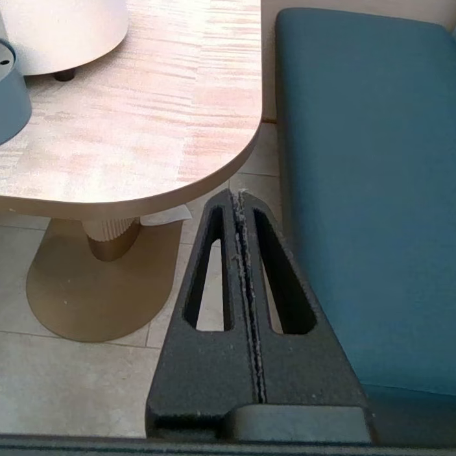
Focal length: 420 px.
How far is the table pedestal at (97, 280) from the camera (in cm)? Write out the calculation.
True size ~ 38.2 cm
Edges: (27, 280), (172, 280)
Size in the image = 172 - 27 = 145 px
Depth = focal length * true size / size in the image = 420 * 38.2 / 145 = 110.6 cm
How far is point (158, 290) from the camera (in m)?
1.075
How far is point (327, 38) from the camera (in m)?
1.113
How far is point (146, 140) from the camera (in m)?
0.358
